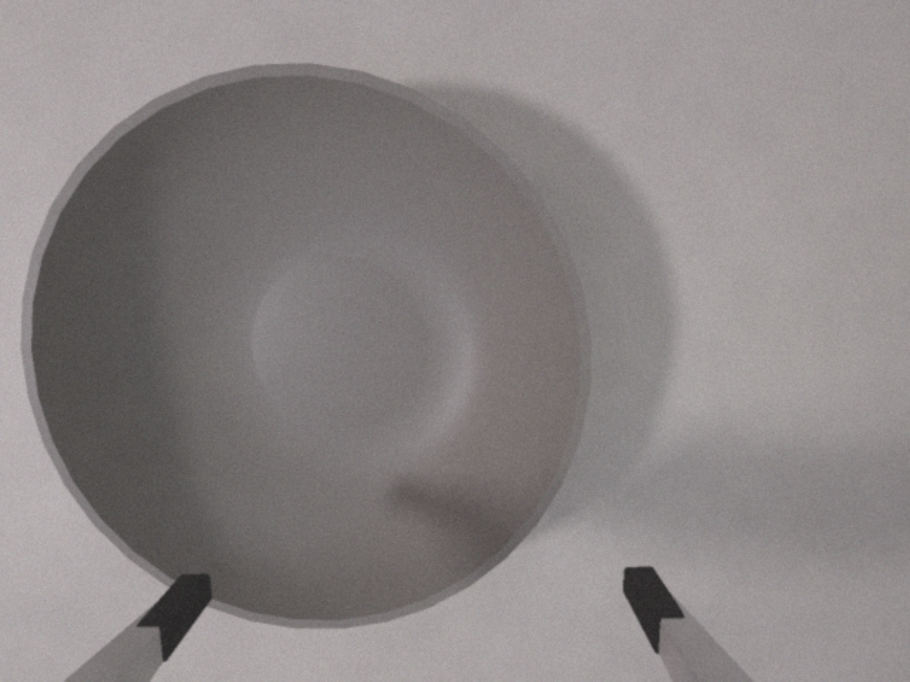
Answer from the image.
- With depth held fixed, what translation aligns the gripper with the bowl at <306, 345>?
A. 43 mm right / 49 mm down
B. 43 mm right / 49 mm up
C. 43 mm left / 49 mm up
D. 43 mm left / 49 mm down
- C
- Lateral shift needed to align the end effector with pixel <720, 422>?
A. 105 mm left
B. 105 mm right
- B
- What two moves in the plane normal to the approach direction would put the TCP in line with pixel <771, 607>?
A. 130 mm left / 52 mm up
B. 130 mm right / 52 mm up
C. 130 mm right / 52 mm down
D. 130 mm left / 52 mm down
- C
- Should the hand be moved left or right to match up with pixel <653, 655>?
A. left
B. right
- B
- How much approach distance remains between the fingertips and the bowl?
A. 131 mm
B. 63 mm
C. 571 mm
D. 274 mm
- B
- How far above or below the gripper's pointing line does pixel <653, 655> sit in the in-hand camera?
A. 73 mm up
B. 73 mm down
- B
- Vertical offset of pixel <720, 422> w.r.t. gripper axis, tool frame.
A. 21 mm up
B. 21 mm down
- A
